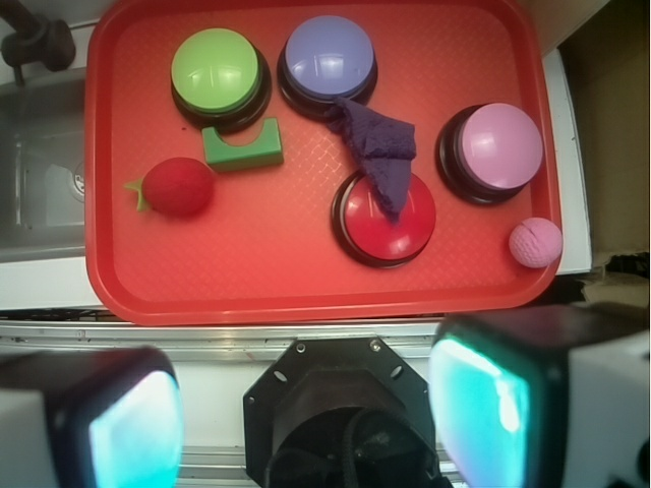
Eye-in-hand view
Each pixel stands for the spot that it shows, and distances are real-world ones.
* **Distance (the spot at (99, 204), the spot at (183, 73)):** 5.0 inches.
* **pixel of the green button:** (216, 66)
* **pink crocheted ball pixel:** (535, 242)
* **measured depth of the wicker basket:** Not in frame.
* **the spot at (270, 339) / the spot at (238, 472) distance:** 4.6 inches.
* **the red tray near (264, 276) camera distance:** 11.1 inches.
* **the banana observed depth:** Banana not found.
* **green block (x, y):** (245, 150)
